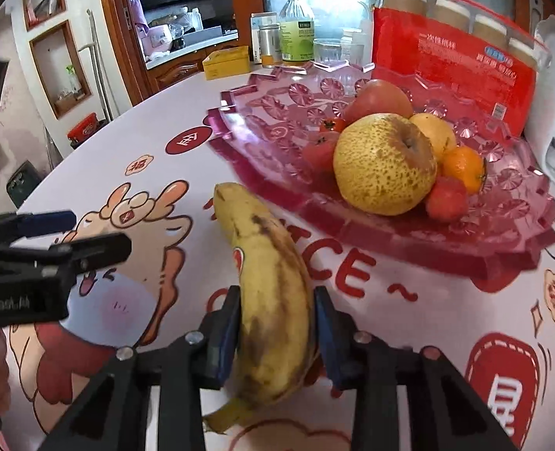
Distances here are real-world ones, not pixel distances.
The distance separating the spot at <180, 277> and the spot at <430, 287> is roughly 16.3 centimetres.
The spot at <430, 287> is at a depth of 12.5 centimetres.
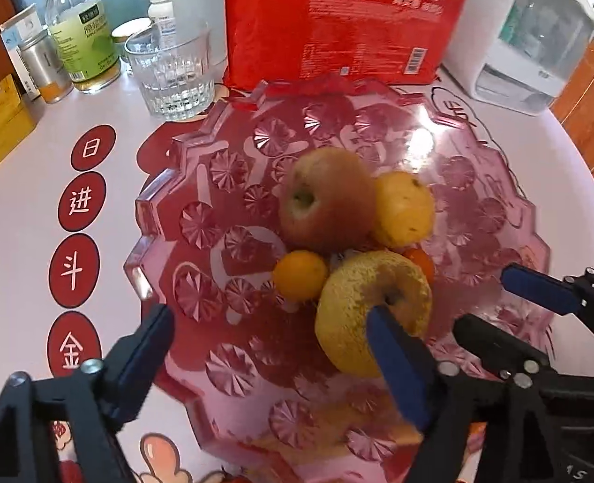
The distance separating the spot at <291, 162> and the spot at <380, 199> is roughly 7.2 centimetres.
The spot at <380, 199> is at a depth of 17.9 centimetres.
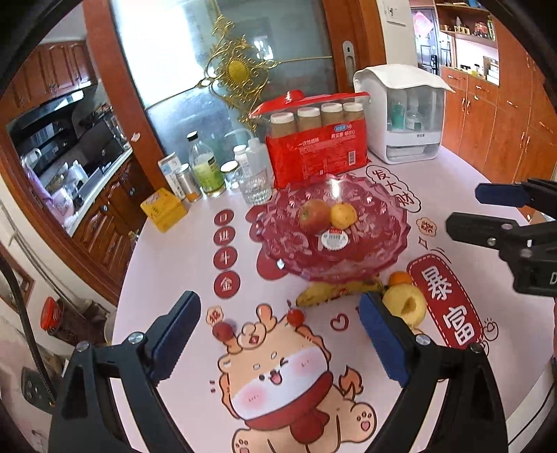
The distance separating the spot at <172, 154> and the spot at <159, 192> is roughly 13.6 centimetres.
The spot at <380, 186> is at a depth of 39.4 centimetres.
